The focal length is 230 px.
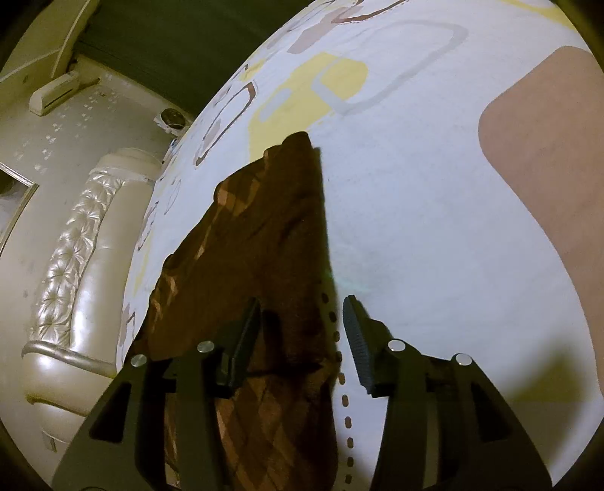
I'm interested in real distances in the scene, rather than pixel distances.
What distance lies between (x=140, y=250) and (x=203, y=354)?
3.412 feet

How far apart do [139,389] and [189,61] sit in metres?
3.073

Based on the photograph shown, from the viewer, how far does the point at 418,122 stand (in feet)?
0.343

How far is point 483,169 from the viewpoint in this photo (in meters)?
0.073

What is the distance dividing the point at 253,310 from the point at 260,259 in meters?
0.053

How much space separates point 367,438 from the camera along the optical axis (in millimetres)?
69

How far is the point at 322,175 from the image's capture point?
14.7cm

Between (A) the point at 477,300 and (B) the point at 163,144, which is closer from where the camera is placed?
(A) the point at 477,300

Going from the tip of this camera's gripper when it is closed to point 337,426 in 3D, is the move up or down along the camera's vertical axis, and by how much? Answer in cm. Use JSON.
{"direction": "down", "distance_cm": 4.5}

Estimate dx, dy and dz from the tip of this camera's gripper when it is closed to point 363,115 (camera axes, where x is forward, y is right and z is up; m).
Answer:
(0.009, 0.040, 0.126)

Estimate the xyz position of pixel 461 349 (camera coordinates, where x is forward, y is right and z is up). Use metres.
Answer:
(0.061, 0.055, -0.036)

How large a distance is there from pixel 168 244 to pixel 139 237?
0.922m

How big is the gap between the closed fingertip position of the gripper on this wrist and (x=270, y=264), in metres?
0.036

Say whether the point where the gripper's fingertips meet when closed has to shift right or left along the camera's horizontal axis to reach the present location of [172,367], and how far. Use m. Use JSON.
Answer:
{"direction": "left", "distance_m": 0.047}

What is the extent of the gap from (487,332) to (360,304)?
0.055 m

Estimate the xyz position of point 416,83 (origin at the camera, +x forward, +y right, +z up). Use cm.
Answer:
(11.2, 7.5, 10.6)

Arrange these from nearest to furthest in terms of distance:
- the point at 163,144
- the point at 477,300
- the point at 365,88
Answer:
the point at 477,300
the point at 365,88
the point at 163,144

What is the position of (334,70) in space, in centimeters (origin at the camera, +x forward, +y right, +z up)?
(19.3, 3.2, 18.3)

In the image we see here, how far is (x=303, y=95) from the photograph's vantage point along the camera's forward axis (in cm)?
21.8

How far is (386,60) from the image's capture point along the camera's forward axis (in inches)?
5.54

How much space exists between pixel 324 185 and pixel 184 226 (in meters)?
0.298

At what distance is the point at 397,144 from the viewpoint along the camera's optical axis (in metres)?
0.111

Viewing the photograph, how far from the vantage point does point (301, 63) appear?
0.890ft

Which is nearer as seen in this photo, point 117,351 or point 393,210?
point 393,210

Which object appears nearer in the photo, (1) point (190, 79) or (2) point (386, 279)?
(2) point (386, 279)

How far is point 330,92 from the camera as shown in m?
0.180

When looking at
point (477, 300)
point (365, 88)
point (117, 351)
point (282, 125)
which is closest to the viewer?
point (477, 300)
